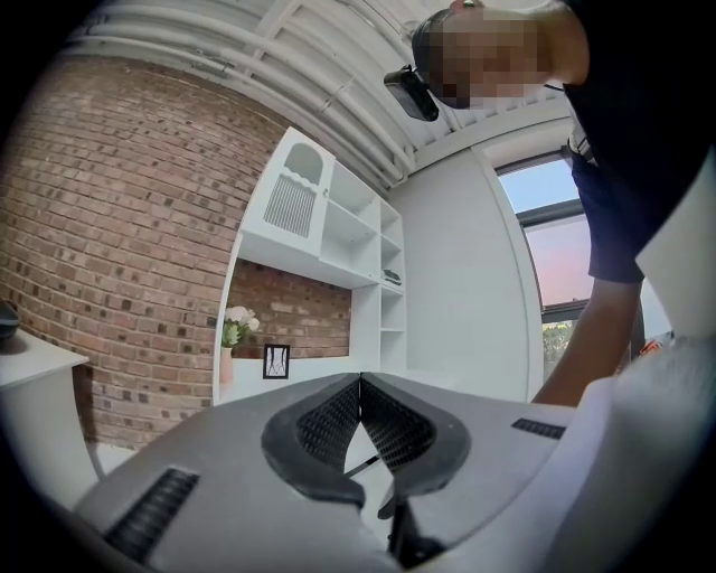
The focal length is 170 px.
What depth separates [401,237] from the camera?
1337 millimetres

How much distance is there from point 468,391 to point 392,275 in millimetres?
1001

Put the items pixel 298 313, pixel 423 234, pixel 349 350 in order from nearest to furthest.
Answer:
pixel 298 313, pixel 349 350, pixel 423 234

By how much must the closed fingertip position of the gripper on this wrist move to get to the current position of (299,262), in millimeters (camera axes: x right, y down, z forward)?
(-287, -159, 630)

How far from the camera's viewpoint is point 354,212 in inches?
50.91

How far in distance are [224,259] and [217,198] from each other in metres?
0.342

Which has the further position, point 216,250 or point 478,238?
point 478,238

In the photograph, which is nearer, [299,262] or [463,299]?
[299,262]

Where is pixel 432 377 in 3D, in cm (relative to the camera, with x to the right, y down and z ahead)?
(55.7, 71.5, 115.6)

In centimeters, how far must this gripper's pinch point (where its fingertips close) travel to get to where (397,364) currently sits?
111.0

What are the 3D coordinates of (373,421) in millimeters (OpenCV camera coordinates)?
(8, 84, 88)

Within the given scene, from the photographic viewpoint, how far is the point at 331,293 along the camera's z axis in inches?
44.27

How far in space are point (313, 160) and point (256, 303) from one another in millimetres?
816

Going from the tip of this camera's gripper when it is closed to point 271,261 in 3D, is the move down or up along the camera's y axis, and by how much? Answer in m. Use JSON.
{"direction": "up", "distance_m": 0.167}

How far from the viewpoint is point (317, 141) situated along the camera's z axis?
1280 mm

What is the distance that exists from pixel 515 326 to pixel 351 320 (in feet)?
3.654

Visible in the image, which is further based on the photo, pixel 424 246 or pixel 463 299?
pixel 424 246

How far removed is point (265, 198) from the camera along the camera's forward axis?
546 mm

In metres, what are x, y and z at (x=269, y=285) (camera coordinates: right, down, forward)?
(-0.483, 0.002, 0.830)

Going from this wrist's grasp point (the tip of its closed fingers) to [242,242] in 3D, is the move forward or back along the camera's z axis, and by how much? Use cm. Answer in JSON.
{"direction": "forward", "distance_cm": 43.9}

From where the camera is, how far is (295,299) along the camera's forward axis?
931mm

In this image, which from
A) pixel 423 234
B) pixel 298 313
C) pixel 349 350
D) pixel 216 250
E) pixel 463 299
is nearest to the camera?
pixel 216 250

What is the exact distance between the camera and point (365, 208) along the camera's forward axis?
1.223 metres

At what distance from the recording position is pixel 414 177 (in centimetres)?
176.3

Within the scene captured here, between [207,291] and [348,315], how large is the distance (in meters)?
0.867

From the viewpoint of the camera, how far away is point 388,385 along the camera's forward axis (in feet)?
0.298

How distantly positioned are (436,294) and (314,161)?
1.264 meters
